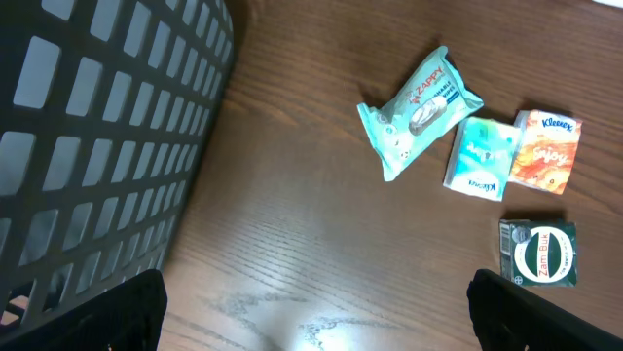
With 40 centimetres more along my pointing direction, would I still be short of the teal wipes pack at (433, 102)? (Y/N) N
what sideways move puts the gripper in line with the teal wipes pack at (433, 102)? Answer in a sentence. I need to move sideways to line up with the teal wipes pack at (433, 102), and the move is 11.3 centimetres right.
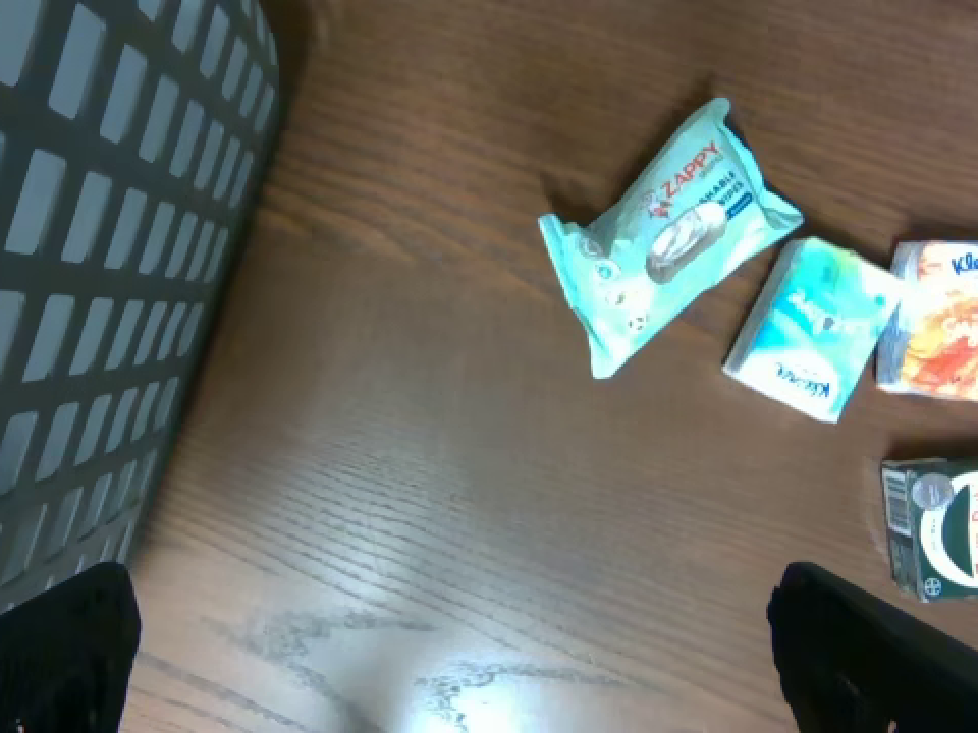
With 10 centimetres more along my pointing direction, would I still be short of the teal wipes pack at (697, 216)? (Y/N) Y
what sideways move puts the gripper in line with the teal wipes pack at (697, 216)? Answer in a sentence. I need to move sideways to line up with the teal wipes pack at (697, 216), and the move is 11.3 centimetres right.
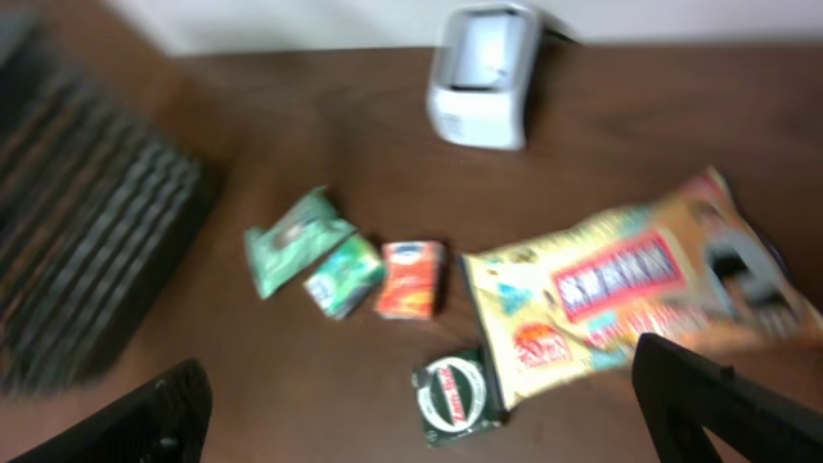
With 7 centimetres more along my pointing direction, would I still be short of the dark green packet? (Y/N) Y
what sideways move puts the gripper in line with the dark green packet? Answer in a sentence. I need to move sideways to line up with the dark green packet, and the move is 4.0 centimetres right.
